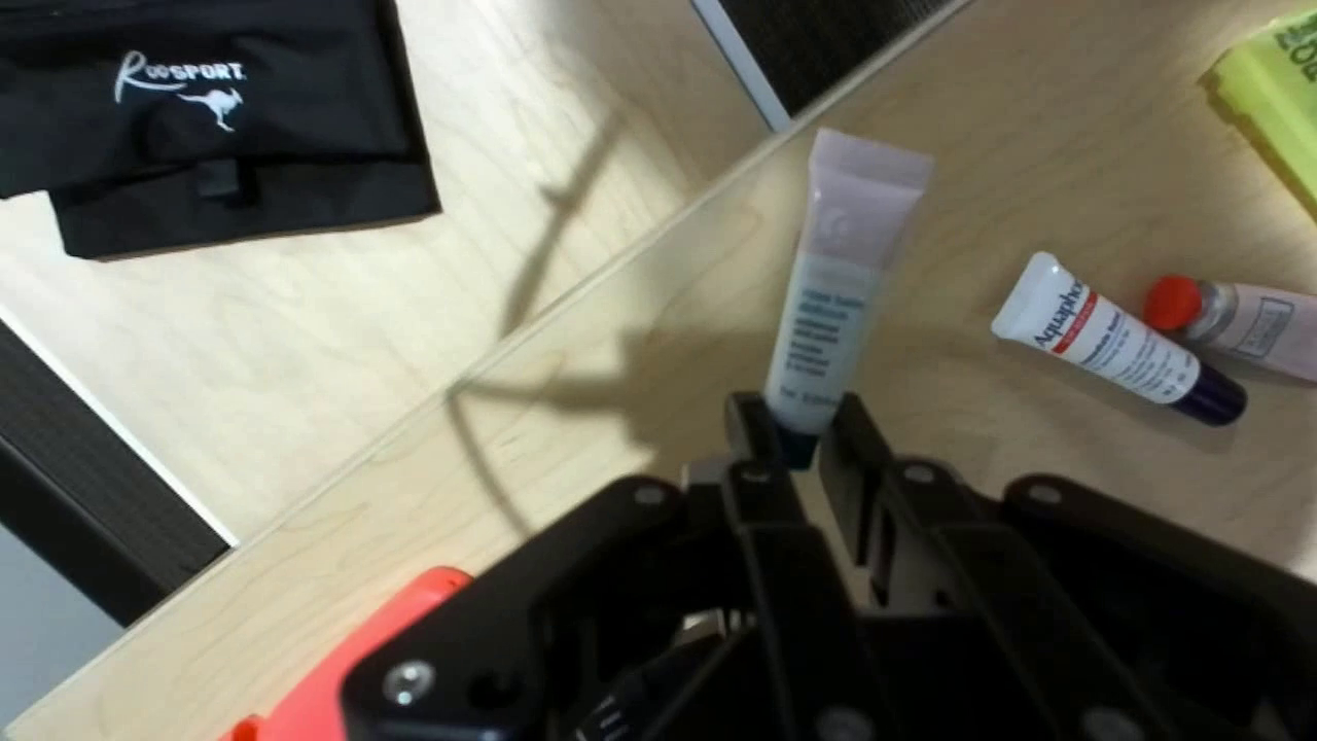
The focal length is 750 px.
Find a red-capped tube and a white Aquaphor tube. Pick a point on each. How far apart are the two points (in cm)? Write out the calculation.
Red-capped tube: at (1266, 329), depth ≈ 23.5 cm
White Aquaphor tube: at (1117, 345), depth ≈ 23.4 cm
Gap across the image ≈ 4.7 cm
Depth gap = 23.5 - 23.4 = 0.1 cm
Straight-line distance = sqrt(gap across the image^2 + depth gap^2) = sqrt(4.7^2 + 0.1^2) = 4.7 cm
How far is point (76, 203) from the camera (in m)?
0.317
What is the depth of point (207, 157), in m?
0.301
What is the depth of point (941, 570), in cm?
10.3
